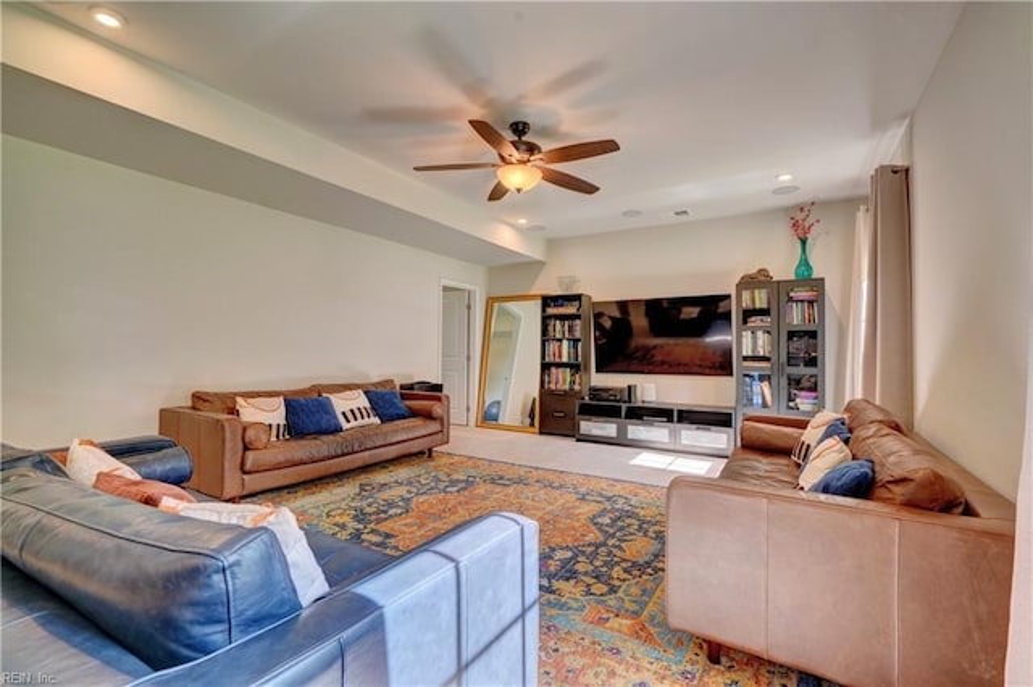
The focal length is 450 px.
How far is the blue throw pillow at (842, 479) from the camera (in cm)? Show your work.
Opposite edges: (814, 483), (871, 490)
Real size ≈ 20.1 cm
Size in pixels = √((871 − 814)² + (490 − 483)²) = 57 px
Distance from the camera = focal length × real size / size in pixels = 450 × 20.1 / 57 = 158.7 cm
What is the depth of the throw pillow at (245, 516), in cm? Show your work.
Opposite edges: (164, 497), (316, 600)
Real size ≈ 41.4 cm
Size in pixels = √((316 − 164)² + (600 − 497)²) = 184 px
Distance from the camera = focal length × real size / size in pixels = 450 × 41.4 / 184 = 101.2 cm
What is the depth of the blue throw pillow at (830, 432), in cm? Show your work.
Opposite edges: (816, 441), (850, 441)
Real size ≈ 18.2 cm
Size in pixels = 850 − 816 = 34 px
Distance from the camera = focal length × real size / size in pixels = 450 × 18.2 / 34 = 240.9 cm
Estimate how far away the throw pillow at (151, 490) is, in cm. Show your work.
Opposite edges: (94, 481), (195, 501)
Real size ≈ 29.4 cm
Size in pixels = √((195 − 94)² + (501 − 481)²) = 103 px
Distance from the camera = focal length × real size / size in pixels = 450 × 29.4 / 103 = 128.4 cm
